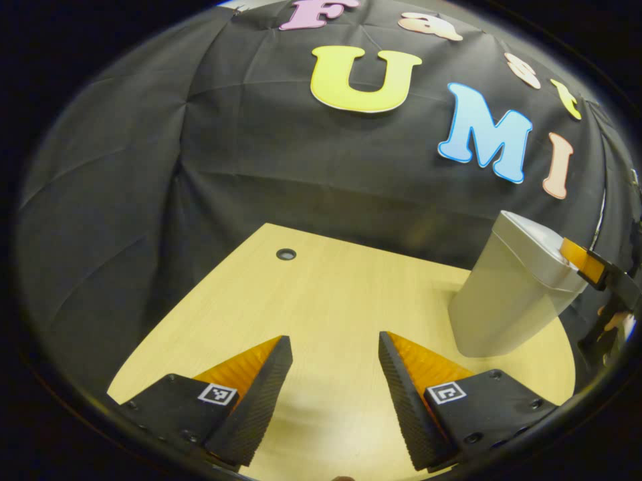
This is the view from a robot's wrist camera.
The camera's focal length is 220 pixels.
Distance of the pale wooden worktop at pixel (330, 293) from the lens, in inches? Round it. 17 in
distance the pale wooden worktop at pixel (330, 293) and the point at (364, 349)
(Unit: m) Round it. 0.16 m
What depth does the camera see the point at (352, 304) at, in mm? 418 mm
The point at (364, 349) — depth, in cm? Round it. 32 cm
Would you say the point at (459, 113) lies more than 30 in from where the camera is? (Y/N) N
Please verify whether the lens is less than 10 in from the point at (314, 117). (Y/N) N
